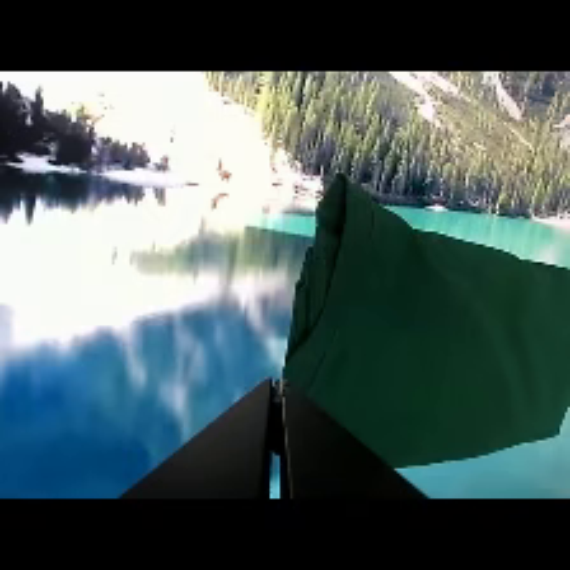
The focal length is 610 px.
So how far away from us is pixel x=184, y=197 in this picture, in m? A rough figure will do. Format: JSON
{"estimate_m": 0.36}
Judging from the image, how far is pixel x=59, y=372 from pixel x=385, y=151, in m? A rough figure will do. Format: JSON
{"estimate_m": 0.25}
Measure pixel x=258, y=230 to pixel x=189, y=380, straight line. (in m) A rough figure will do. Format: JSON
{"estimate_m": 0.10}
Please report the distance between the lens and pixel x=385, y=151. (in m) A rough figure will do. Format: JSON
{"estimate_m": 0.41}
